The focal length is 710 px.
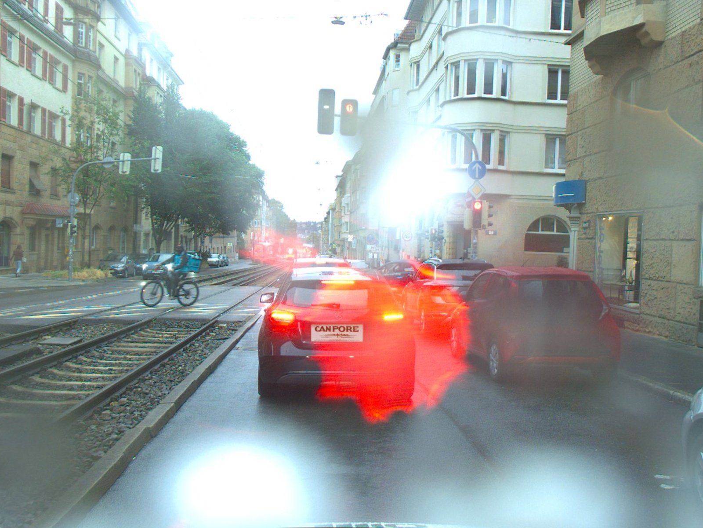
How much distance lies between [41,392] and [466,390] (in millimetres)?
5115

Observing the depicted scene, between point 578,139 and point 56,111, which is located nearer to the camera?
point 578,139

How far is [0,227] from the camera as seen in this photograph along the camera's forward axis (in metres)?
37.1

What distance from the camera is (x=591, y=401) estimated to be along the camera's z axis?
8.27 m

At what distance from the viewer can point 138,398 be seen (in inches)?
311

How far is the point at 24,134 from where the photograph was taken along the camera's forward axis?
38.7 metres

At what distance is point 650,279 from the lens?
14709 mm

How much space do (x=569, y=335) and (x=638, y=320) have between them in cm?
691

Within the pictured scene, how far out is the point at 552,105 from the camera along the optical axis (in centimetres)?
3464

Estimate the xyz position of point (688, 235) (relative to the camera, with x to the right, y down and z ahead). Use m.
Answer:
(6.24, -0.50, 13.29)

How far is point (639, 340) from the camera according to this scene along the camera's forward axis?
1338 cm

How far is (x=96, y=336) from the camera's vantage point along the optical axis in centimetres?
1388

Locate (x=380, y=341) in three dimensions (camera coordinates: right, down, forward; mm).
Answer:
(312, 792, 7626)

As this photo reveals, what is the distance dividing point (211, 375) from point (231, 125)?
72.3 metres

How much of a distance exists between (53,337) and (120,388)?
636cm

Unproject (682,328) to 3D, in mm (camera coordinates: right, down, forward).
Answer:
(6167, 1153, 13386)

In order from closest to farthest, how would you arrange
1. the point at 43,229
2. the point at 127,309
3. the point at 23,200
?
1. the point at 127,309
2. the point at 23,200
3. the point at 43,229

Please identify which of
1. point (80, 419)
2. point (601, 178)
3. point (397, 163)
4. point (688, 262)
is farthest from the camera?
point (397, 163)

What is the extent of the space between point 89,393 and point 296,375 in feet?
9.15

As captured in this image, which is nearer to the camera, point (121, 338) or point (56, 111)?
point (121, 338)

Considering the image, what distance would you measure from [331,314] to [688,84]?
9509 mm

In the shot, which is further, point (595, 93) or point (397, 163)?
point (397, 163)

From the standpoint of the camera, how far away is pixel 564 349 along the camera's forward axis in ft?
29.8
